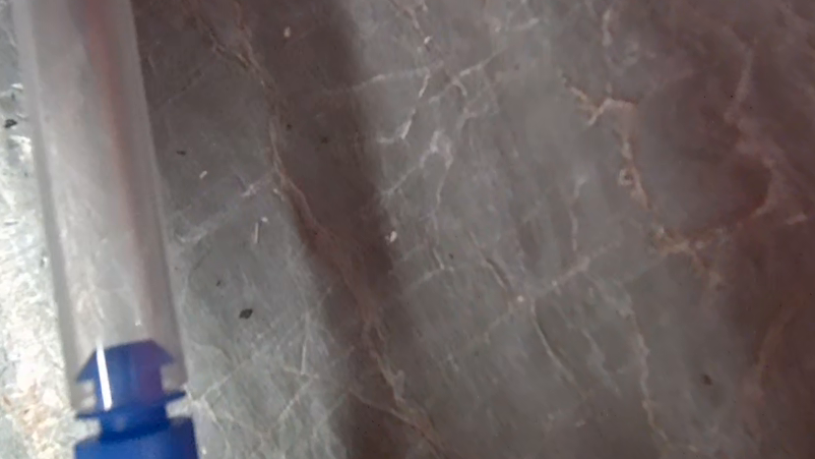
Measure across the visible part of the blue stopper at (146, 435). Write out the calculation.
Actual size ≈ 1.5 cm
Edges: (77, 445), (193, 429)
Size in the image = √((193 - 77)² + (445 - 429)²) = 117 px
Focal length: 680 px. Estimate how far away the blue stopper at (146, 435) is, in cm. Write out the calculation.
Distance from the camera = focal length × actual size / size in the image = 680 × 1.5 / 117 = 8.7 cm
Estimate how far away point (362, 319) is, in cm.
14.7
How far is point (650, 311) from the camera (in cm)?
14.6
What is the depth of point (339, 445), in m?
0.147
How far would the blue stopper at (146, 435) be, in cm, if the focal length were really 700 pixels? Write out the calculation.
Distance from the camera = focal length × actual size / size in the image = 700 × 1.5 / 117 = 9.0 cm
